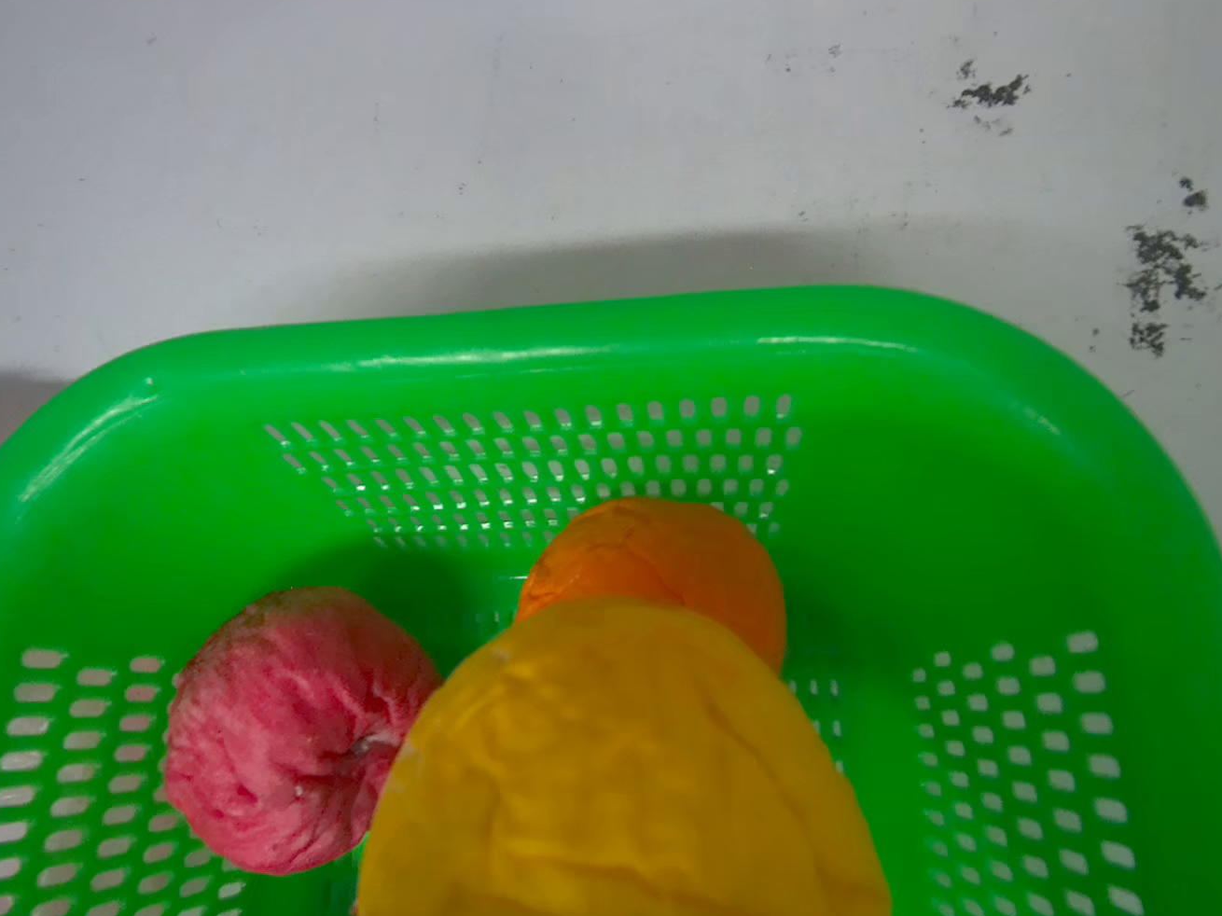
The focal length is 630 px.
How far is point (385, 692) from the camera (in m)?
0.167
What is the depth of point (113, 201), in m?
0.289
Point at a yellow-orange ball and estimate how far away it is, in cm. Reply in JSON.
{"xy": [619, 839], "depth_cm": 6.2}
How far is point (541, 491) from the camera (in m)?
0.176
